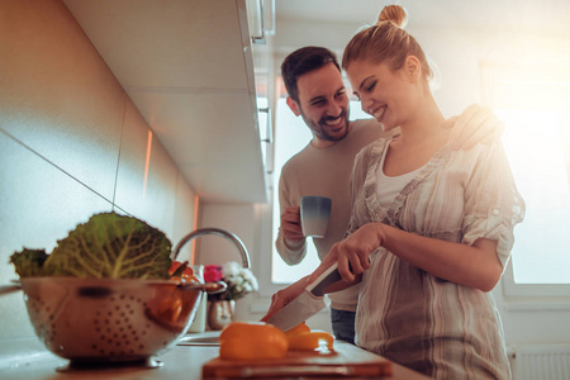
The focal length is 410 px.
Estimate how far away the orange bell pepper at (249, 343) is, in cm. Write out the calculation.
Opposite edges: (219, 340), (288, 343)
Real span ≈ 7.6 cm
Apparent span = √((288 − 219)² + (343 − 340)²) = 69 px
Distance from the camera = focal length × real span / apparent span = 410 × 7.6 / 69 = 45.2 cm
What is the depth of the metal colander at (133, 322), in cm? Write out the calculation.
Opposite edges: (20, 280), (221, 288)
Real span ≈ 21.2 cm
Apparent span = √((221 − 20)² + (288 − 280)²) = 201 px
Distance from the camera = focal length × real span / apparent span = 410 × 21.2 / 201 = 43.2 cm
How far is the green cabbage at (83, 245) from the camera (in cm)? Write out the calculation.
Opposite edges: (10, 256), (171, 258)
Real span ≈ 17.8 cm
Apparent span = √((171 − 10)² + (258 − 256)²) = 161 px
Distance from the camera = focal length × real span / apparent span = 410 × 17.8 / 161 = 45.3 cm
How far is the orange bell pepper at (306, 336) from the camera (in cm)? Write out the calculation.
Opposite edges: (286, 336), (333, 336)
Real span ≈ 6.6 cm
Apparent span = 333 − 286 = 47 px
Distance from the camera = focal length × real span / apparent span = 410 × 6.6 / 47 = 57.6 cm
